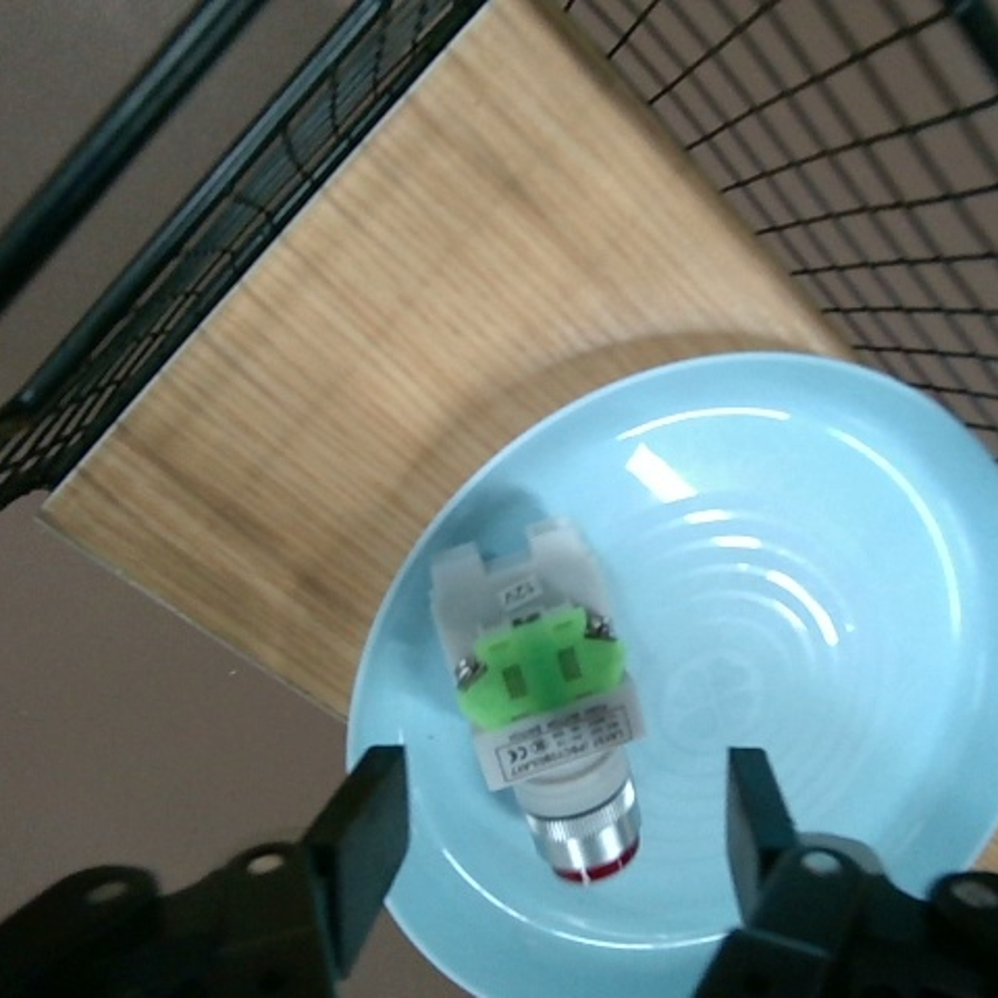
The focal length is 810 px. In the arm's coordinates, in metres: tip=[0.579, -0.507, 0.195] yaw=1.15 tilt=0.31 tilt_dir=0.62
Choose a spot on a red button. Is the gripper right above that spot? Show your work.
Red button: pixel (537, 695)
Going straight down, the gripper lands at: (559, 796)
Gap right in the image ≈ -0.004 m
Gap up in the image ≈ 0.023 m
Image right, in the arm's axes = (cos(yaw), sin(yaw)) = (cos(1.15), sin(1.15)) = (0.408, 0.913)
Image up, in the arm's axes = (-sin(yaw), cos(yaw)) = (-0.913, 0.408)
Move = gap right × image right + gap up × image up = -0.004 × (0.408, 0.913) + 0.023 × (-0.913, 0.408) = (-0.023, 0.006) m
New position = tip + move = (0.579, -0.507) + (-0.023, 0.006) = (0.556, -0.501) m
Distance to move = √((-0.023)² + 0.006²) = 0.024 m
Lined up (within 0.02 m)? 0.024 ≥ 0.02, so no
